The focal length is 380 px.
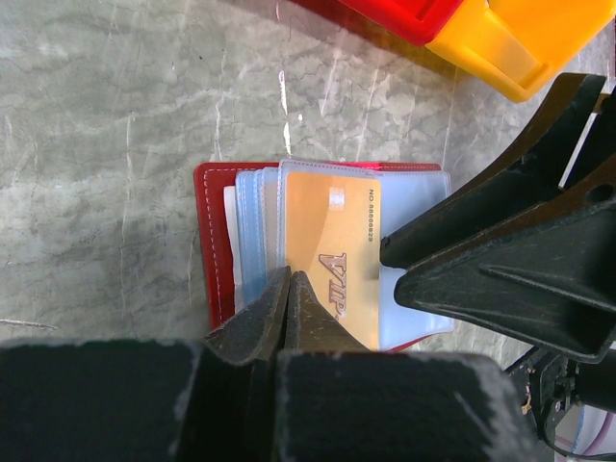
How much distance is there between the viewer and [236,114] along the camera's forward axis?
0.15 meters

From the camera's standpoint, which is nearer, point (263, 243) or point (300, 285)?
point (300, 285)

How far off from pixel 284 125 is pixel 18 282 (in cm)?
11.2

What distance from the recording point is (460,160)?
26.2 cm

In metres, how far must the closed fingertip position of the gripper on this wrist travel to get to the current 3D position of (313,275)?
0.01

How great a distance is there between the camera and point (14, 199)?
0.11 meters

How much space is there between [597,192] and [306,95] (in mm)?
120

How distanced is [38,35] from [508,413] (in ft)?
0.47

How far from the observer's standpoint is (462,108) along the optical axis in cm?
26.2

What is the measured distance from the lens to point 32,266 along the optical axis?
10.9 cm

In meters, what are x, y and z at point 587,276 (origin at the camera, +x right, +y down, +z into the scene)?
(0.105, 0.016, 0.139)

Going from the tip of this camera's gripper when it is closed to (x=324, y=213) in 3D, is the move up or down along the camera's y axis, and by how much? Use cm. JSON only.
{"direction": "up", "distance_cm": 2.6}

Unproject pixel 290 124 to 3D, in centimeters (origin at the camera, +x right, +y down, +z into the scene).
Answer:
(-0.7, -4.8, 16.8)

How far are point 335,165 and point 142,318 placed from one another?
0.10 meters

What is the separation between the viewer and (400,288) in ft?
0.50

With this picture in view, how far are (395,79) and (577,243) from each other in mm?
130

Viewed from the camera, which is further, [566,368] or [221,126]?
[566,368]

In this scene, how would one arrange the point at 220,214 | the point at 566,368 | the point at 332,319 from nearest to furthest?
the point at 332,319 → the point at 220,214 → the point at 566,368

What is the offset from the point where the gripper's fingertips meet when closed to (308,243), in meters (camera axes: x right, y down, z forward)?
(0.007, -0.014, 0.009)

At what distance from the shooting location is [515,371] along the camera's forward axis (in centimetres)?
32.3

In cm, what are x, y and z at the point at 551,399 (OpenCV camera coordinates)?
(23.4, 16.0, 35.7)

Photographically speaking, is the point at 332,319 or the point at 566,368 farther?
the point at 566,368

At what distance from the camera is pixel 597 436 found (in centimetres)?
47.1

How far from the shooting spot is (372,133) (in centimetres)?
20.2

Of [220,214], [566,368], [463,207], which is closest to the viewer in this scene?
[220,214]

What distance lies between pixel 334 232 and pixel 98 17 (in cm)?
11.4

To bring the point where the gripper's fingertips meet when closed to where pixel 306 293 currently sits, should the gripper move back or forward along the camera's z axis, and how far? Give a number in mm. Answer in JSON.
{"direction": "back", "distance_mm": 36}
